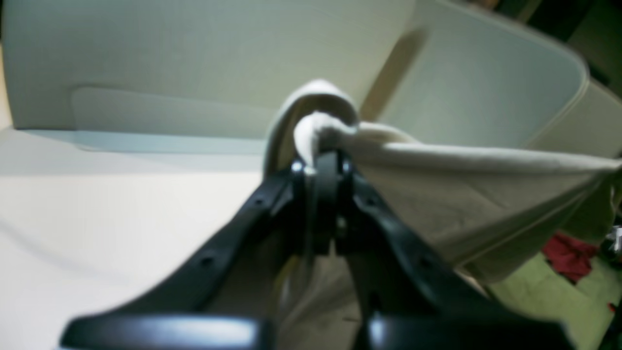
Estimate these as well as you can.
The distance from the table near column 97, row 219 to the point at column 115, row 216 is 2.2cm.
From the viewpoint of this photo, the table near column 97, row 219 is 41.0cm away.
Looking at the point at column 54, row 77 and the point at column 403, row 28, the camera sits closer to the point at column 54, row 77.
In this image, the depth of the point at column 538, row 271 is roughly 74.7cm.
